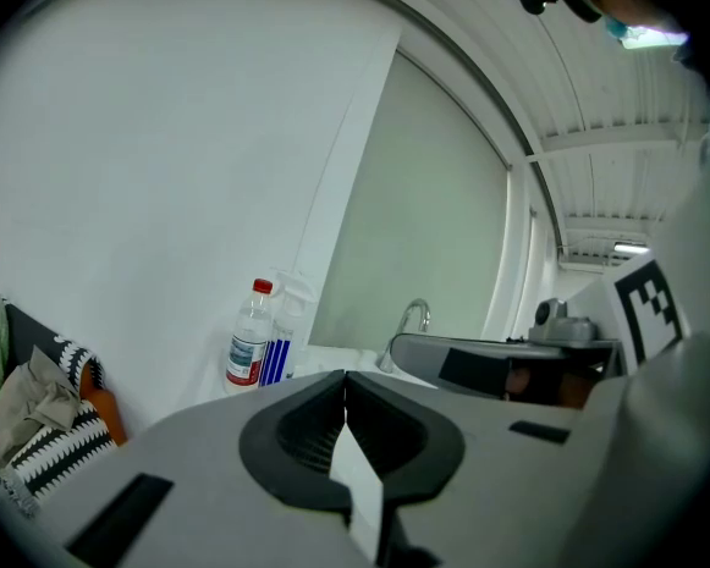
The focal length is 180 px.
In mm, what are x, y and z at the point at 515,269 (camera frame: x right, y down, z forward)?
(1430, -123, 1375)

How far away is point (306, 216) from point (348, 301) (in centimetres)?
41.3

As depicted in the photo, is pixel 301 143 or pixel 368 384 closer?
pixel 368 384

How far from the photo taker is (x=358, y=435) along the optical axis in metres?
0.09

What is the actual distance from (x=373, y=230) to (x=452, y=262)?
0.62 meters

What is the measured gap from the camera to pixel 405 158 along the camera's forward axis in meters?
0.81

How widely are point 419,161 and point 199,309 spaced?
1.14 m

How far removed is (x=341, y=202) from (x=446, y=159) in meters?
0.93

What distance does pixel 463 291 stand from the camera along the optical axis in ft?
3.93

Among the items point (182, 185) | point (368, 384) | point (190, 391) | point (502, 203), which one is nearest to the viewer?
point (368, 384)

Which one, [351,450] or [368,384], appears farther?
[351,450]

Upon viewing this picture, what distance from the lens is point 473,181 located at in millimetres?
1129

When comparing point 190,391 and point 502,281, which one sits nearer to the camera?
point 190,391

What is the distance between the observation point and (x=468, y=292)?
4.044ft

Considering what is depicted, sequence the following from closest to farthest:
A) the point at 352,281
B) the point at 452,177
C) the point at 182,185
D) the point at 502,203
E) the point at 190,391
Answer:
1. the point at 182,185
2. the point at 190,391
3. the point at 352,281
4. the point at 452,177
5. the point at 502,203

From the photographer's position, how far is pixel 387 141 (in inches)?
29.56

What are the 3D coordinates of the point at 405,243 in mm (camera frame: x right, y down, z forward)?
(244, -195, 872)

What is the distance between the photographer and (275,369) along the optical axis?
0.29 metres

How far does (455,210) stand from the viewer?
40.94 inches

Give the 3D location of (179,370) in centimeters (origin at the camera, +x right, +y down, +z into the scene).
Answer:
(-47.0, 24.0, 35.0)

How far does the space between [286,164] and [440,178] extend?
2.995ft

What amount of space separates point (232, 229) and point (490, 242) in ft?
5.65

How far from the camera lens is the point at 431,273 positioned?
3.268 feet
